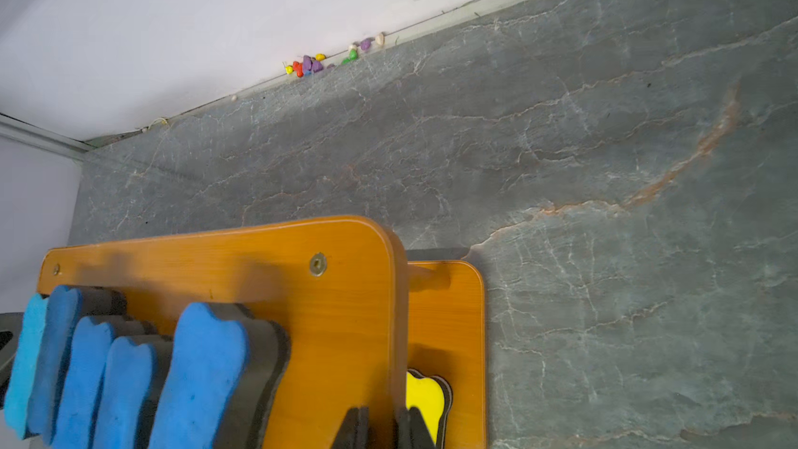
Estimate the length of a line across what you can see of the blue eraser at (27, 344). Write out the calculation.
Actual size ≈ 7.3 cm
Edge pixels: (13, 430), (36, 294)
Size in pixels = √((36 − 13)² + (430 − 294)²) = 138 px
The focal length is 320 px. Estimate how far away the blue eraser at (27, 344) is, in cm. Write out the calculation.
Depth = focal length × actual size / size in pixels = 320 × 7.3 / 138 = 16.9 cm
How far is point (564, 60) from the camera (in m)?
0.226
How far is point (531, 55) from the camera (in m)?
0.237
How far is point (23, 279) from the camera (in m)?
0.550
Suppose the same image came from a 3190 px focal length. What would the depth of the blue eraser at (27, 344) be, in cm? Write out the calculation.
Depth = focal length × actual size / size in pixels = 3190 × 7.3 / 138 = 168.7 cm
